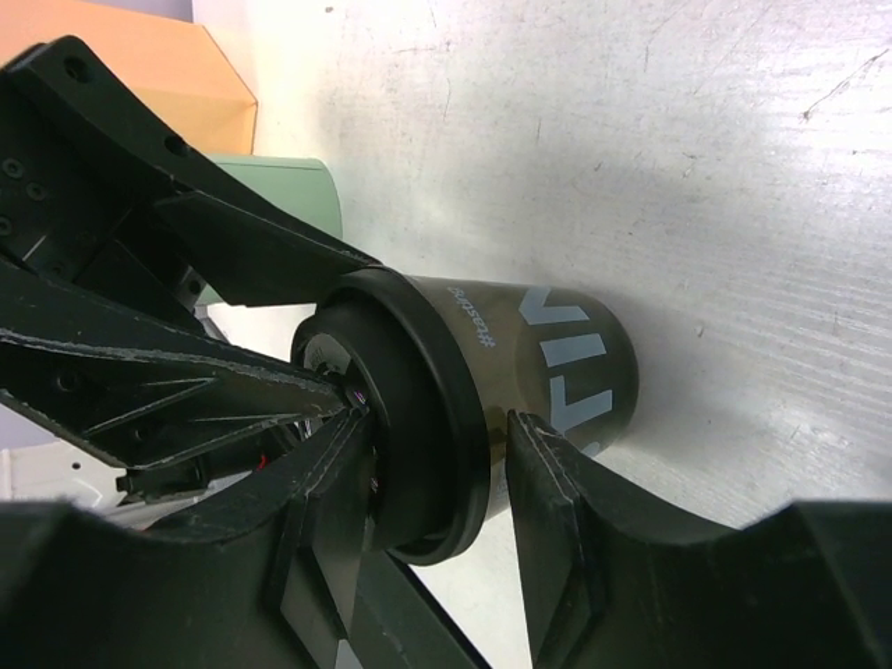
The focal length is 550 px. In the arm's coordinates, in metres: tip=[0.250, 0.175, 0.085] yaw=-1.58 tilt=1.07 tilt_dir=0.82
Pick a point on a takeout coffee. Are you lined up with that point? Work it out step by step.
Takeout coffee: at (558, 349)
Going straight down, the gripper lands at: (620, 352)
Error right in the picture: about 0.008 m (as if seen from straight overhead; perspective puts the point's pixel left of the landing spot)
Error up in the picture: about 0.010 m
Picture right, in the arm's axes = (cos(yaw), sin(yaw)) = (cos(-1.58), sin(-1.58)) = (-0.009, -1.000)
Picture up, in the arm's axes = (-sin(yaw), cos(yaw)) = (1.000, -0.009)
Move = error right * picture right + error up * picture up = 0.008 * (-0.009, -1.000) + 0.010 * (1.000, -0.009) = (0.010, -0.008) m
Target = tip + move = (0.250, 0.175) + (0.010, -0.008) = (0.260, 0.167) m
Distance to move = sqrt(0.010^2 + (-0.008)^2) = 0.013 m
Lined up (within 0.02 m)? 0.013 < 0.02, so yes
